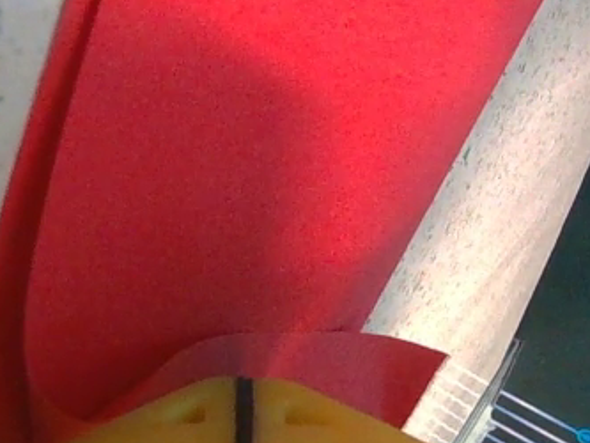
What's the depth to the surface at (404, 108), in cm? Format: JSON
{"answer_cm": 11.3}
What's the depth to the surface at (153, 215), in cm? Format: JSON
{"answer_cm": 6.7}
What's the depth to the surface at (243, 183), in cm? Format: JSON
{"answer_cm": 7.9}
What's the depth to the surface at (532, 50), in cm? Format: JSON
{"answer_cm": 18.9}
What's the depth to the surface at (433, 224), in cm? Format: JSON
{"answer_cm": 17.5}
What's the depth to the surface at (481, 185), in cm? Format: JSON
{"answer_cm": 20.8}
